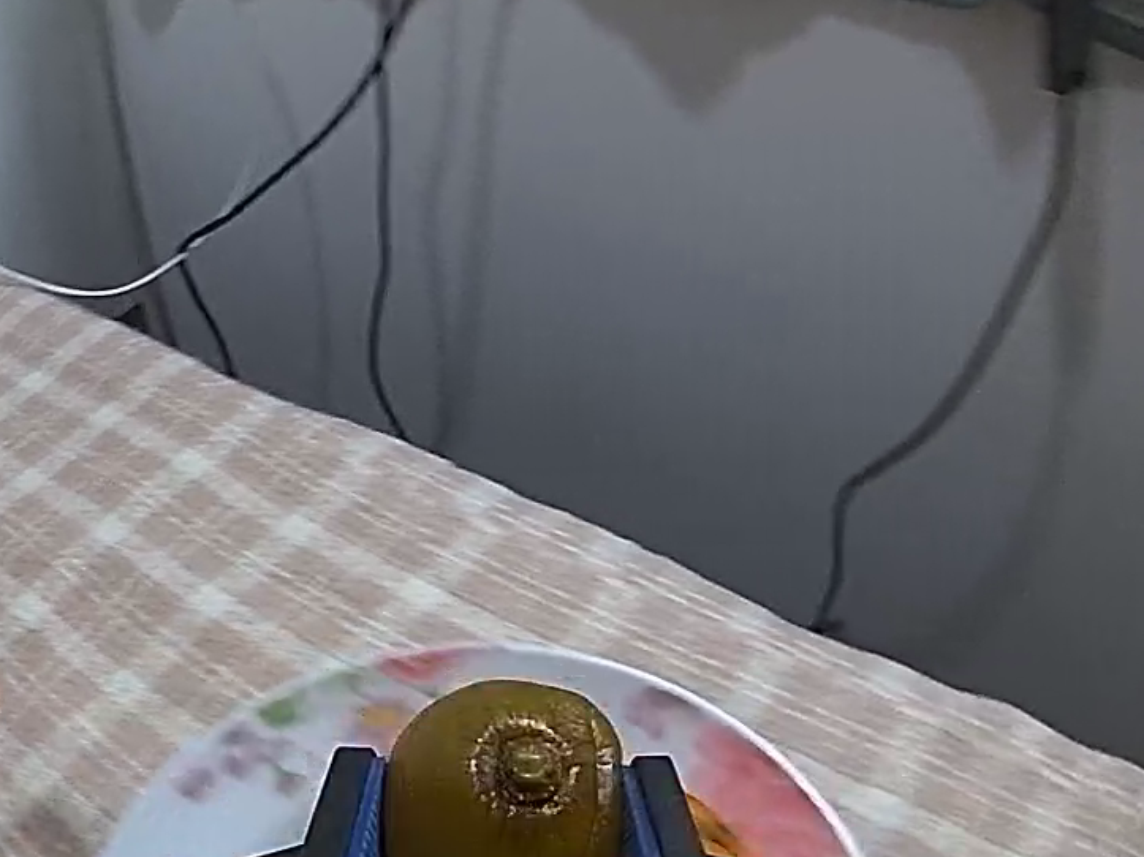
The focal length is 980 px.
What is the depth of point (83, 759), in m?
0.251
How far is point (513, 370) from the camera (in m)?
0.491
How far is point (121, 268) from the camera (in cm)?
59.6
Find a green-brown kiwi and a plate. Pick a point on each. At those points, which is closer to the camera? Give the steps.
Green-brown kiwi: pixel (507, 794), depth ≈ 10.5 cm
Plate: pixel (201, 802), depth ≈ 21.3 cm
Comparison: 10.5 < 21.3
Answer: green-brown kiwi
